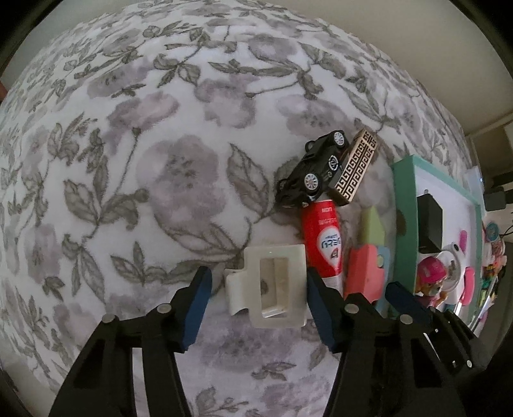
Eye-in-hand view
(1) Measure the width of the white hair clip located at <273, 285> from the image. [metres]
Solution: 0.045 m
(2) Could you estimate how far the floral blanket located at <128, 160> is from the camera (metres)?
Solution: 0.123 m
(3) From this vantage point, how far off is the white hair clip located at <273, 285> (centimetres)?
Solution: 11.3 cm
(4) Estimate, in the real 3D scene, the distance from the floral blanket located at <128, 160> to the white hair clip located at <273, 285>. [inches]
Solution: 5.4 in
